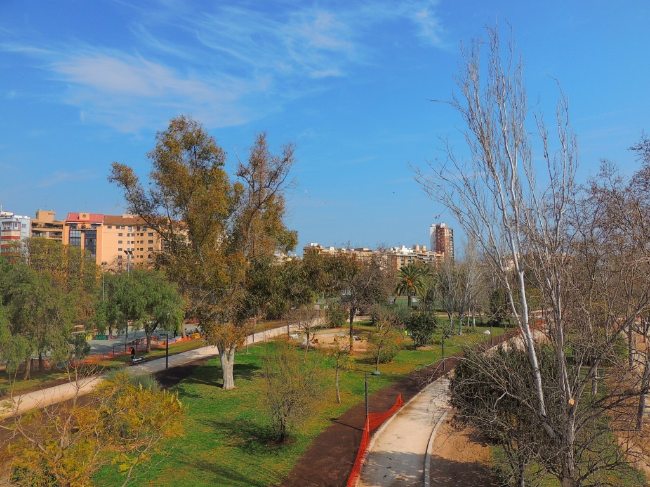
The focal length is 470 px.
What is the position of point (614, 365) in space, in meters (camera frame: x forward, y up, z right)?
(7.07, -1.86, 4.40)

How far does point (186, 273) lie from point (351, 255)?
20.3 meters

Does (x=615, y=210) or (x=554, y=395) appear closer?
(x=554, y=395)

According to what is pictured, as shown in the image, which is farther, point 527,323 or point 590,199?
point 590,199

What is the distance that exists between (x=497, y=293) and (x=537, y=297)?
1229 inches

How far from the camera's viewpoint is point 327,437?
50.6ft

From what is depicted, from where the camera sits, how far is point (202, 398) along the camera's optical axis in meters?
20.3

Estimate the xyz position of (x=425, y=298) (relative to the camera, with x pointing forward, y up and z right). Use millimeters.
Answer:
(49469, -5833, 10688)

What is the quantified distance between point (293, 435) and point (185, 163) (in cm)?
1269

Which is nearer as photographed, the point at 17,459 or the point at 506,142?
the point at 506,142

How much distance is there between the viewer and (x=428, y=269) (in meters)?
61.1

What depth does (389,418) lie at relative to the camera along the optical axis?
17094 millimetres

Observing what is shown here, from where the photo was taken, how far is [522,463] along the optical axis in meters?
7.09

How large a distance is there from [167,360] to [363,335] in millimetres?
16009

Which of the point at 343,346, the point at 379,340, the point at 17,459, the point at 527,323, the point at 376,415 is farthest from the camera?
the point at 343,346

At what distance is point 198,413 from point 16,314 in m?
11.9

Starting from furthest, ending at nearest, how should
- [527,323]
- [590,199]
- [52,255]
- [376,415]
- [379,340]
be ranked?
[52,255] > [379,340] > [376,415] > [590,199] > [527,323]

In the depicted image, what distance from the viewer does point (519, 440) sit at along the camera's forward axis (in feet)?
23.0

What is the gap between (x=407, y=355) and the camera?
99.6ft

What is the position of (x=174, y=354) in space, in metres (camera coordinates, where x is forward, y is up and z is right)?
(31.02, -7.42, -10.04)

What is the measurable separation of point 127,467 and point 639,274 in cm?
868

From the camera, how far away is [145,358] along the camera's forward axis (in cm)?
2922

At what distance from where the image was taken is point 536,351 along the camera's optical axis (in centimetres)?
854
